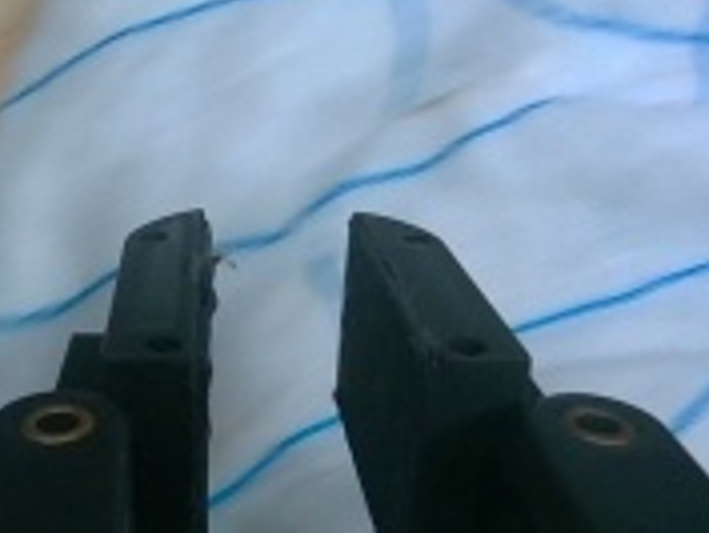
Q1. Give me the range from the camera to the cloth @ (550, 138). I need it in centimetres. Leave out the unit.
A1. 19.4

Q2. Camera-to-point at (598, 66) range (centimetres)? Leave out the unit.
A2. 20.8

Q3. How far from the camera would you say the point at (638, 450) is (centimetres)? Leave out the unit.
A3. 7.2

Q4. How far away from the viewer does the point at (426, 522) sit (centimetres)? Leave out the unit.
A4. 7.9

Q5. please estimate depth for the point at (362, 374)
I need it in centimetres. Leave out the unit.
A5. 9.2

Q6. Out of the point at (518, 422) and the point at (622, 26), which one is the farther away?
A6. point at (622, 26)

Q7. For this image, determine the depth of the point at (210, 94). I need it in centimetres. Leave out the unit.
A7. 18.3

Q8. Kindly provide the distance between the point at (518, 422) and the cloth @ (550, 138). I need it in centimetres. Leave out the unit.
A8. 12.6

